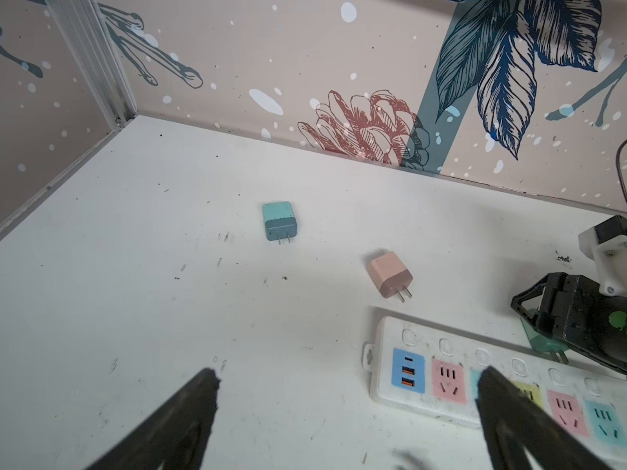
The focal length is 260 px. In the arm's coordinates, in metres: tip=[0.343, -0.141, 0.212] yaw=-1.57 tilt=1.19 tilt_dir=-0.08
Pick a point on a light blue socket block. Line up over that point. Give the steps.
Light blue socket block: pixel (602, 414)
Where the gripper would land: (300, 440)
Gap right in the picture ≈ 0.307 m
Gap up in the picture ≈ 0.018 m
Picture right, in the arm's axes = (cos(yaw), sin(yaw)) = (cos(-1.57), sin(-1.57)) = (0.001, -1.000)
Picture up, in the arm's axes = (-sin(yaw), cos(yaw)) = (1.000, 0.001)
Move = gap right · picture right + gap up · picture up = 0.307 · (0.001, -1.000) + 0.018 · (1.000, 0.001) = (0.018, -0.307) m
New position = tip + move = (0.343, -0.141) + (0.018, -0.307) = (0.361, -0.448) m
Distance to move = √(0.018² + (-0.307)²) = 0.308 m
Lined up before the move (within 0.02 m)? 0.308 ≥ 0.02, so no
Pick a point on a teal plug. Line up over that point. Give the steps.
Teal plug: pixel (280, 224)
Where the gripper would land: (300, 440)
Gap right in the picture ≈ -0.050 m
Gap up in the picture ≈ 0.215 m
Picture right, in the arm's axes = (cos(yaw), sin(yaw)) = (cos(-1.57), sin(-1.57)) = (0.001, -1.000)
Picture up, in the arm's axes = (-sin(yaw), cos(yaw)) = (1.000, 0.001)
Move = gap right · picture right + gap up · picture up = -0.050 · (0.001, -1.000) + 0.215 · (1.000, 0.001) = (0.215, 0.050) m
New position = tip + move = (0.343, -0.141) + (0.215, 0.050) = (0.558, -0.091) m
Distance to move = √(0.215² + 0.050²) = 0.221 m
Lined up before the move (within 0.02 m)? 0.221 ≥ 0.02, so no
